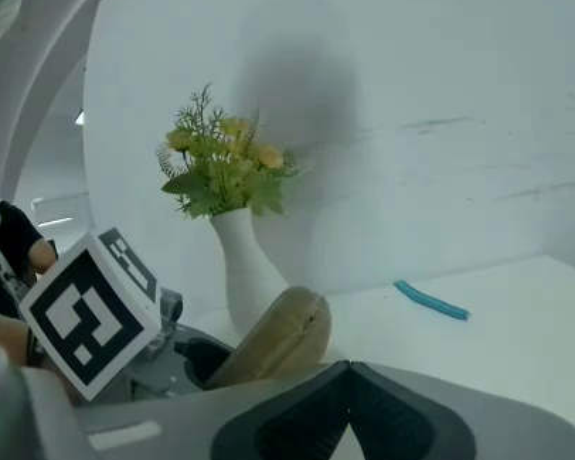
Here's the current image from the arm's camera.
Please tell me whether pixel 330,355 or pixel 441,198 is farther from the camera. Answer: Pixel 441,198
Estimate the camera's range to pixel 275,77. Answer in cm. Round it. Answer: 38 centimeters
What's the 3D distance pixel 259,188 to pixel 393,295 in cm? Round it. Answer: 27 centimeters
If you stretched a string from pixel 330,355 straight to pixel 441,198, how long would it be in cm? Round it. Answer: 31 centimeters
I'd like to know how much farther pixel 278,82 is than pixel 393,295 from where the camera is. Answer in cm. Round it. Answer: 7 centimeters
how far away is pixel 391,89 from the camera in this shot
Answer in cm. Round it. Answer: 31 centimeters
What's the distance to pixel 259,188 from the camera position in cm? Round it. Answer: 28 centimeters
